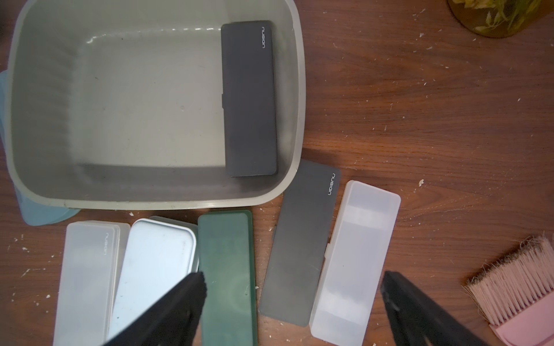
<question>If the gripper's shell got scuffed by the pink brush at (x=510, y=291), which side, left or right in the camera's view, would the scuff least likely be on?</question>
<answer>left</answer>
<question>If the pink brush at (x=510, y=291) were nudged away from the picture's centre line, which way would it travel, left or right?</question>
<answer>right</answer>
